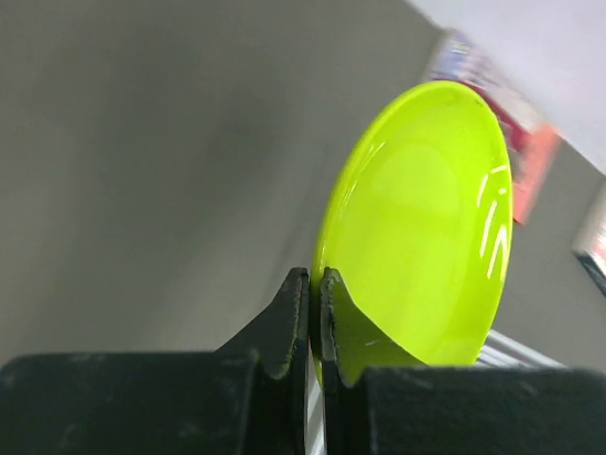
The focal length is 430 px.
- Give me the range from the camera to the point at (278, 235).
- Approx. 37.1 cm
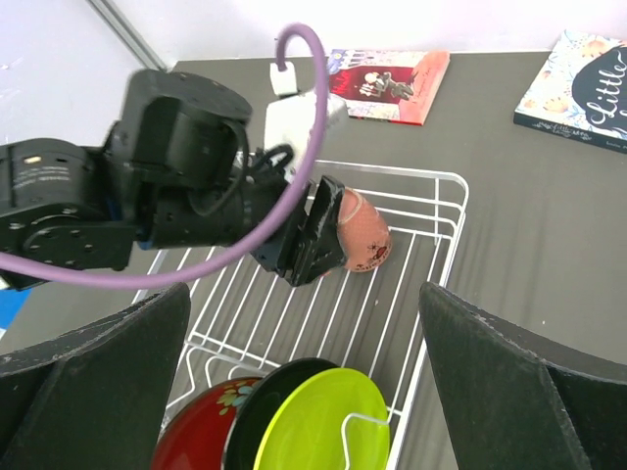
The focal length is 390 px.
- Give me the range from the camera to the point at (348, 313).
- Approx. 44.7 cm
